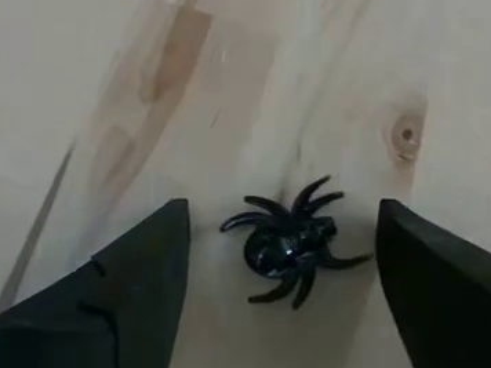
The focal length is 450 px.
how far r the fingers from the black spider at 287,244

6 millimeters

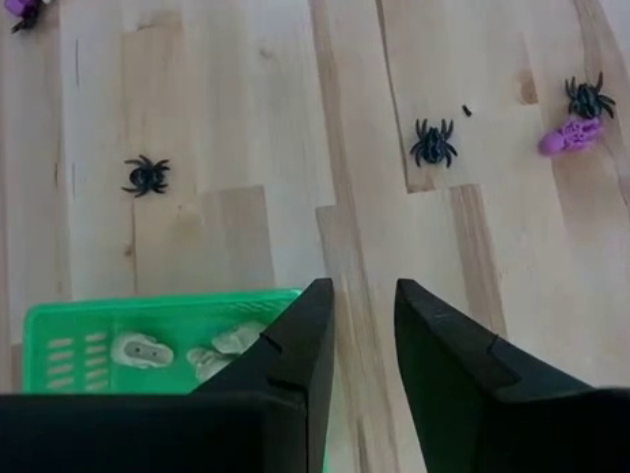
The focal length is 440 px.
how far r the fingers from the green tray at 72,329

205 millimeters

